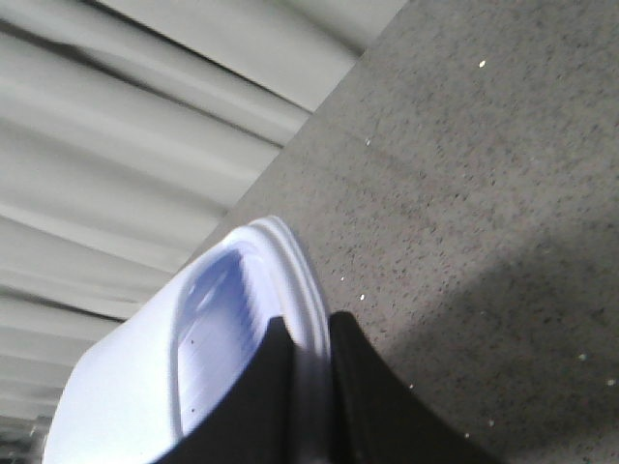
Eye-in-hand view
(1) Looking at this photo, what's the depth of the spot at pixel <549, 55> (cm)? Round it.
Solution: It's 33 cm away.
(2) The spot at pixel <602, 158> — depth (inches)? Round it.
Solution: It's about 11 in away.
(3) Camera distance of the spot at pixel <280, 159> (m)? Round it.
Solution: Around 0.66 m.
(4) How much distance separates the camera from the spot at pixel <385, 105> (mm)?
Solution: Close to 482 mm.
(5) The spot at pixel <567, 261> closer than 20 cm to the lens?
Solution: No
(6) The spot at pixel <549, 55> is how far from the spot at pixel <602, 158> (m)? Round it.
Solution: Around 0.10 m.
